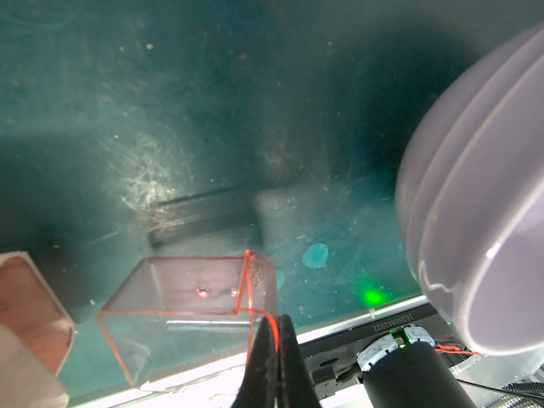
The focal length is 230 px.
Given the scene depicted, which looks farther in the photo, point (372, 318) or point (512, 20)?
point (372, 318)

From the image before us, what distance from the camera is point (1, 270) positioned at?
83 millimetres

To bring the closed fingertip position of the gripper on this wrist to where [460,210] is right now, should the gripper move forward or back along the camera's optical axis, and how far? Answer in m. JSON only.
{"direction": "back", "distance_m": 0.036}

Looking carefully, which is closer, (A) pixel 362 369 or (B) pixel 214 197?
(B) pixel 214 197

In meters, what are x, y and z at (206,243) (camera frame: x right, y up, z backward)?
(-0.033, -0.018, -0.114)

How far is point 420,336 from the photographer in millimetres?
201

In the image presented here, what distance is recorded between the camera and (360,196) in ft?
0.410

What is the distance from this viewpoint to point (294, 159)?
105 mm

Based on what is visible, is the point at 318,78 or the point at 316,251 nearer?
the point at 318,78

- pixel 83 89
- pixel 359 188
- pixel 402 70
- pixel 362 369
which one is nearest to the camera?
pixel 83 89

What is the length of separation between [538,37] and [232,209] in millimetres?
104

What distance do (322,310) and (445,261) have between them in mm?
117

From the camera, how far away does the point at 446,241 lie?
0.064 meters

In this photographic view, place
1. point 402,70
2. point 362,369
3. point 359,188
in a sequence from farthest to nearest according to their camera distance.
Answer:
point 362,369 → point 359,188 → point 402,70

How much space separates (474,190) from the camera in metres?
0.057

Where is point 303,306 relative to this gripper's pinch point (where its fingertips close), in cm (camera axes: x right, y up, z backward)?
(2.3, -1.6, -6.4)

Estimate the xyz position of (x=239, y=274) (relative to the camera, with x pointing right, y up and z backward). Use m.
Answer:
(-0.015, -0.031, -0.109)

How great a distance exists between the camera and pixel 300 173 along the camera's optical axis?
0.109m

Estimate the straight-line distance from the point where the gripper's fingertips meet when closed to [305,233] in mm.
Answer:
51

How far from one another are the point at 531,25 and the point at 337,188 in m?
0.106

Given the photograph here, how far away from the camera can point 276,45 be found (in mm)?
82

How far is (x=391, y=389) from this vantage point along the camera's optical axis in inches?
6.41

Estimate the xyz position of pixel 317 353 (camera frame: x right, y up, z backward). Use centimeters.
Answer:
(3.5, -10.7, -17.9)

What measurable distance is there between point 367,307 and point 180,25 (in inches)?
7.78

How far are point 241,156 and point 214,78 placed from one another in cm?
2.9

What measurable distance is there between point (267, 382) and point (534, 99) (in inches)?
3.53

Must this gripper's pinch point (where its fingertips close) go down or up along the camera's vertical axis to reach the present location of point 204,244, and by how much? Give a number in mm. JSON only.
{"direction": "up", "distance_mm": 31}
